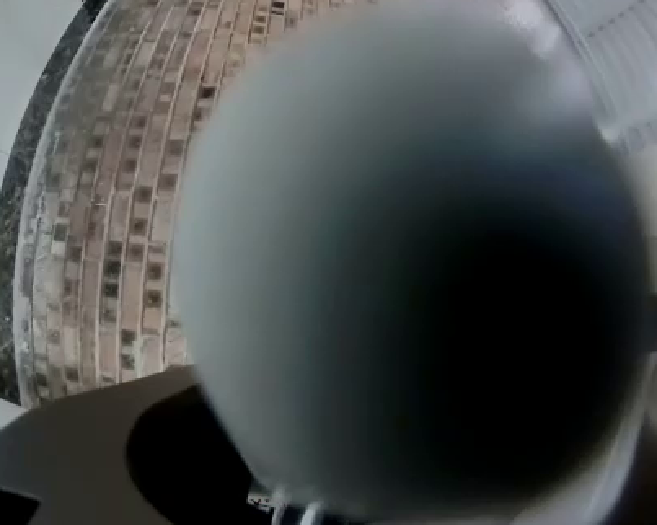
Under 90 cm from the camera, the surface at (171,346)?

Yes

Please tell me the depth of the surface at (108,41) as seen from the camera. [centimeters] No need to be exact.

41 cm

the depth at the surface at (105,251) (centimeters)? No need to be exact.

47 cm

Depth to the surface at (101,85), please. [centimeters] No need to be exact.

42 cm

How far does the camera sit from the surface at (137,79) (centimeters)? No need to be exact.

47 cm

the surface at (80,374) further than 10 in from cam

Yes

